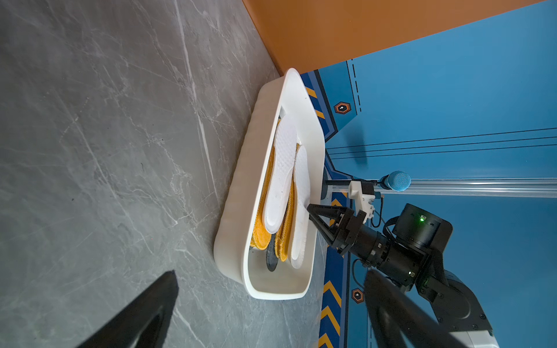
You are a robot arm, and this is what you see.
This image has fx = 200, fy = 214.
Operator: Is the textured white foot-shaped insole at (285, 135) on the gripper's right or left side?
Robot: right
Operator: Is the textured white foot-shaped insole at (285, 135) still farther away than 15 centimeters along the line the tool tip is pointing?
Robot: yes
